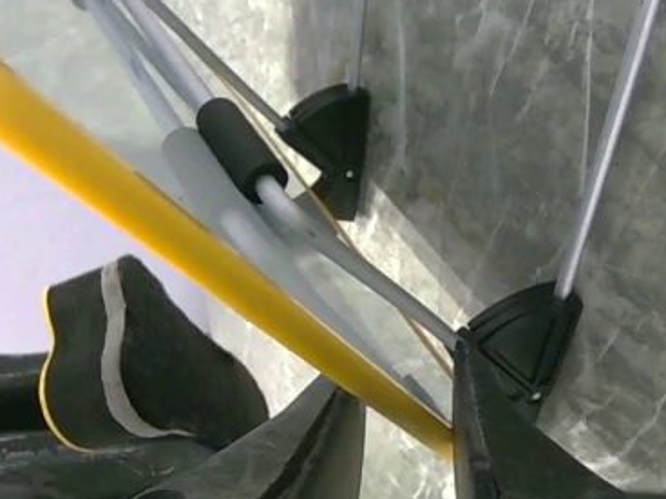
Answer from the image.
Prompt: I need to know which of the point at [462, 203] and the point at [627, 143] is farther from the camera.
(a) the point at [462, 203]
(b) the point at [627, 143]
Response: (a)

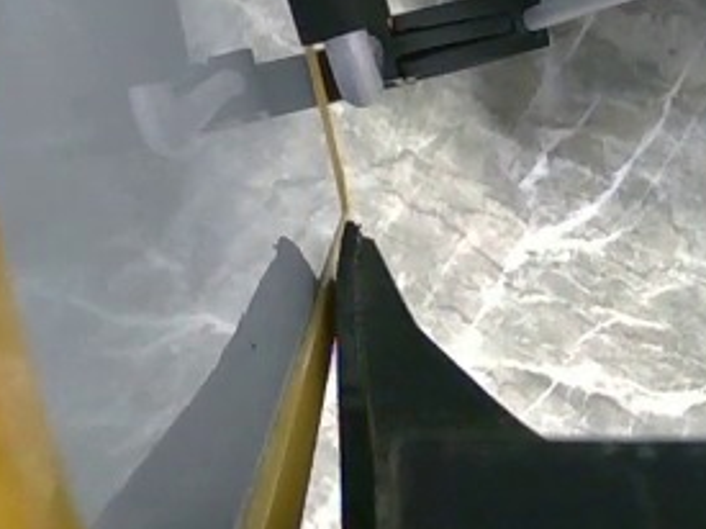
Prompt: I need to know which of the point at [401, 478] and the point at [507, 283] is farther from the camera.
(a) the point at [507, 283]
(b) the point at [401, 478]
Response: (a)

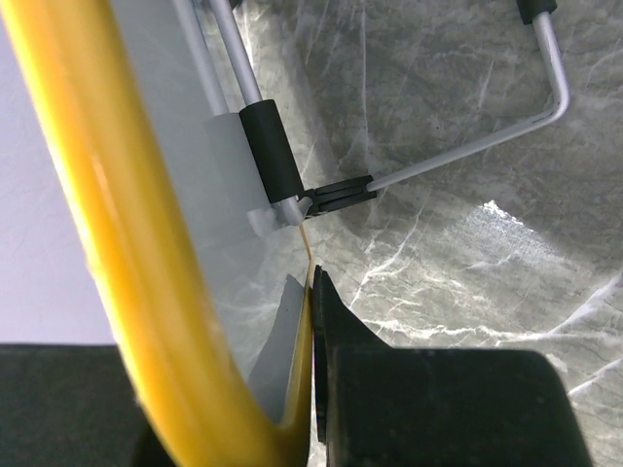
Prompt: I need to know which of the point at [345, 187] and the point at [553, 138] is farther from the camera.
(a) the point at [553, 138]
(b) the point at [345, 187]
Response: (b)

